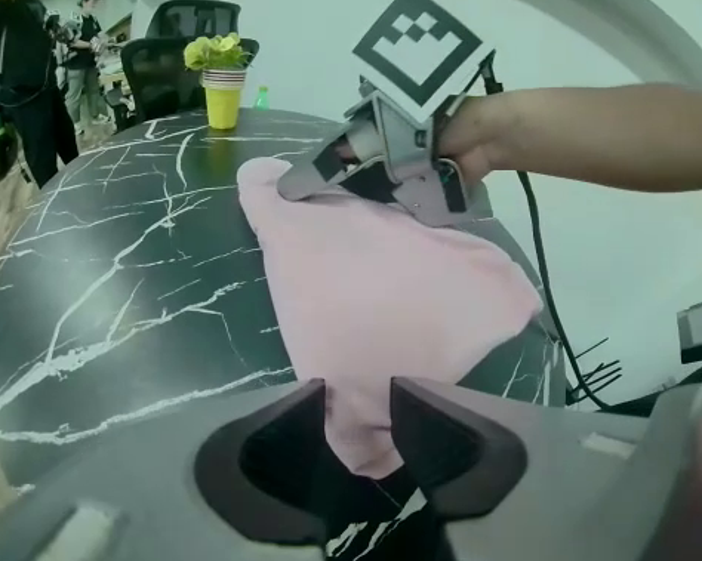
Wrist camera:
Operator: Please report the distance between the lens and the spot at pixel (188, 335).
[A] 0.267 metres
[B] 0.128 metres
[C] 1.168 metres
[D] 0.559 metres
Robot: [B]
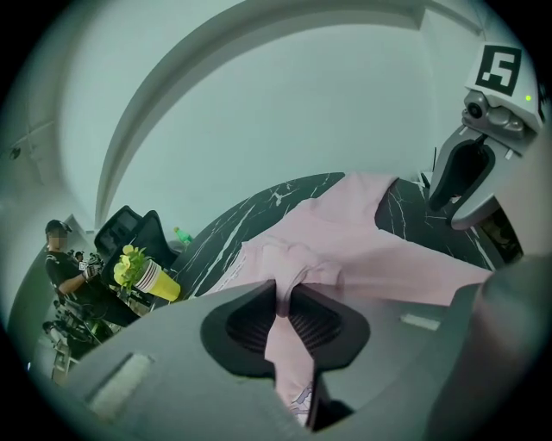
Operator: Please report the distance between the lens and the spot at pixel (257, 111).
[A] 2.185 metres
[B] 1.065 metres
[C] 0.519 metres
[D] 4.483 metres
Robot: [C]
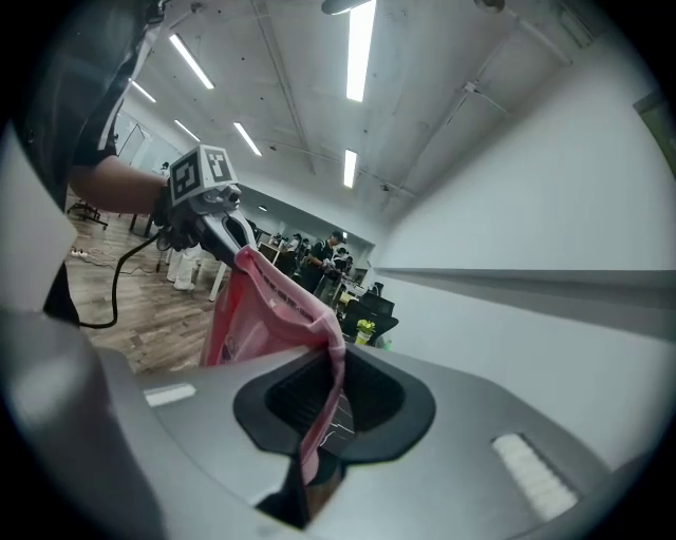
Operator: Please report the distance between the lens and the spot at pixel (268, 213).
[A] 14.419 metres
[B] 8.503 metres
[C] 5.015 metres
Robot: [C]
